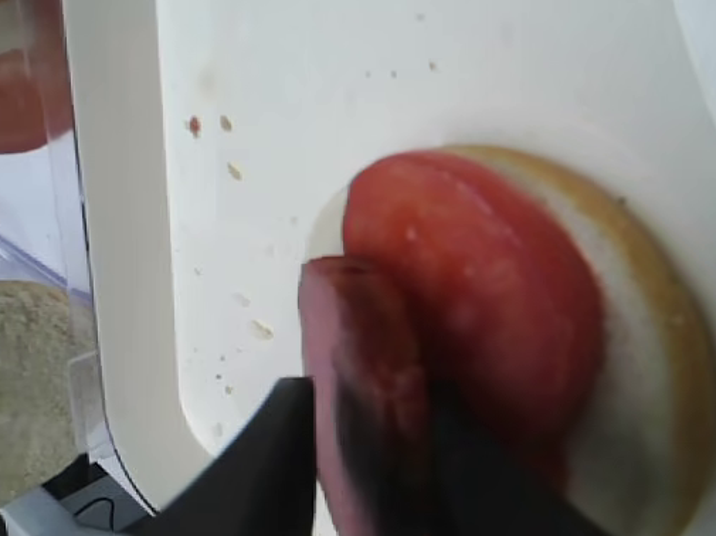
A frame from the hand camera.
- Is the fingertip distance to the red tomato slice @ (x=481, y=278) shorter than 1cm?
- No
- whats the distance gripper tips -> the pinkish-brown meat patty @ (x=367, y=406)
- Approx. 1.7cm
